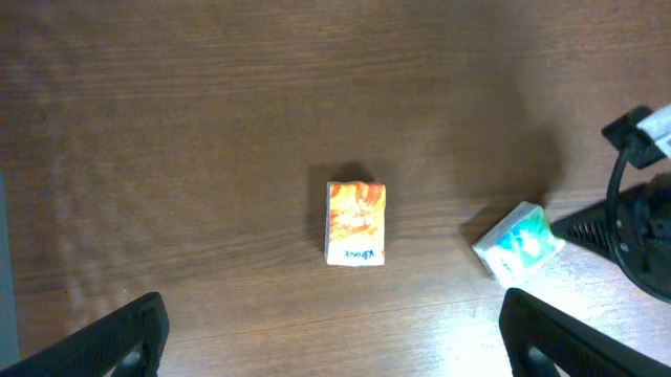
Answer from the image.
Input: How big is the orange pack seen at x=358, y=198 along its longest side, in centimeters?
Output: 7.5 centimetres
Input: What's the actual width across the orange pack seen at x=358, y=198, in centimeters?
Output: 5.1 centimetres
Input: From this photo, how wide is the teal packet seen at x=520, y=244, in centimeters?
Output: 7.4 centimetres
Input: how far away is the orange pack seen at x=358, y=198 from the teal packet seen at x=520, y=244
Answer in centimeters.
Output: 16.8 centimetres
